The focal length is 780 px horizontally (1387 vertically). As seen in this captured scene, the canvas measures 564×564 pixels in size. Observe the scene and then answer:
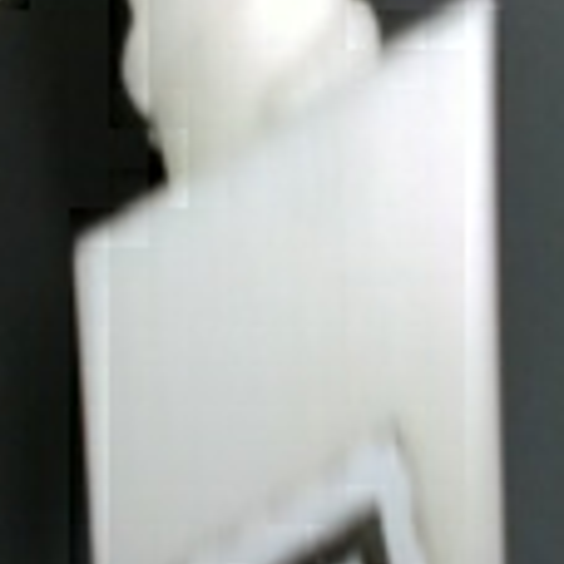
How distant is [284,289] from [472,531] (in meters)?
0.020

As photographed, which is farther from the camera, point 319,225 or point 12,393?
point 12,393

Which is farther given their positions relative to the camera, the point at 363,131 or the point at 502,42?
the point at 502,42

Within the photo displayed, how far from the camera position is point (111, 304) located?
6.1 cm

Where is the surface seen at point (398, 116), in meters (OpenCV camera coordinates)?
(0.009, -0.007, 0.063)

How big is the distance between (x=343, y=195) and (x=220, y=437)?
15 mm

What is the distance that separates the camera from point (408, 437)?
0.064 m

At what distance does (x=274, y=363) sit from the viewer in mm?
63

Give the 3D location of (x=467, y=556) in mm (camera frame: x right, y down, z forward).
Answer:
(16, 13, 65)

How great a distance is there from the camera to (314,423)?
6.3cm

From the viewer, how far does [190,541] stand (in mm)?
63

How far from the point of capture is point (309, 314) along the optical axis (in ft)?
0.206

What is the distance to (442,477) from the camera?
0.212 ft

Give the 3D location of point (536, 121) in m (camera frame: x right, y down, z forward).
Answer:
(0.032, -0.011, 0.099)

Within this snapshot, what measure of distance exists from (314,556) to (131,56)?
0.104 feet

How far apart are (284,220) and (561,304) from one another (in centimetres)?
5.2

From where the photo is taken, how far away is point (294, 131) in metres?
0.062

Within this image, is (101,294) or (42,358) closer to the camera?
(101,294)

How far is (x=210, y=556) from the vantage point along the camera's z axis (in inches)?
2.47

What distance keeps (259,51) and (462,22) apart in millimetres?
17

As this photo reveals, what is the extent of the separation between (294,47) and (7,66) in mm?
41
